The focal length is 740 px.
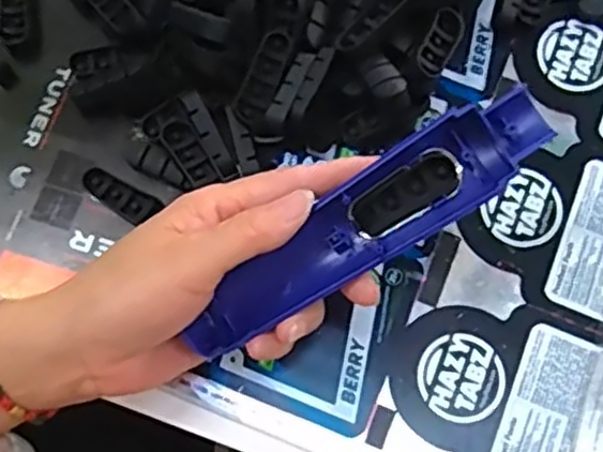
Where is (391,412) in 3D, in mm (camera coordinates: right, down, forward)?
(44, 91, 357)

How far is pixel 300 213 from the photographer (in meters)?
0.31

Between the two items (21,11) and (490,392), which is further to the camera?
(21,11)

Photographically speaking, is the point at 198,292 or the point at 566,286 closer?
the point at 198,292

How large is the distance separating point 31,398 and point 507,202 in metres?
0.25

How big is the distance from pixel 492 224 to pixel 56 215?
0.742 feet

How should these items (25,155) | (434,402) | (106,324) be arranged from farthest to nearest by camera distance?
(25,155) > (434,402) > (106,324)

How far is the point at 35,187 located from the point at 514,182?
25.3 centimetres

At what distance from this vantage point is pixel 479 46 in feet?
1.36

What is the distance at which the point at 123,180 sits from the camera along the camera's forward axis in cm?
38.7

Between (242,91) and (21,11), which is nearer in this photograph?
(242,91)

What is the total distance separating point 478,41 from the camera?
0.41m

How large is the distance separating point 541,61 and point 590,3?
0.04 metres

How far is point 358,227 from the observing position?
32.2 centimetres

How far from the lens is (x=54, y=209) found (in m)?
0.39

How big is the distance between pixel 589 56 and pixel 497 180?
6.02 inches

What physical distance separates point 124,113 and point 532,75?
22.6 cm

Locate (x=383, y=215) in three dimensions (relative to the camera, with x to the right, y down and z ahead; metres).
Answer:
(0.036, -0.004, 0.323)

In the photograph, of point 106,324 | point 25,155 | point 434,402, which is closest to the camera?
point 106,324

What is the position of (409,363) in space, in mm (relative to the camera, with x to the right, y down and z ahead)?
(54, 68, 364)

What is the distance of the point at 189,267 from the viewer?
289 millimetres

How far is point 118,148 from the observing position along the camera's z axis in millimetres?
395

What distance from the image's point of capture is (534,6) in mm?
410
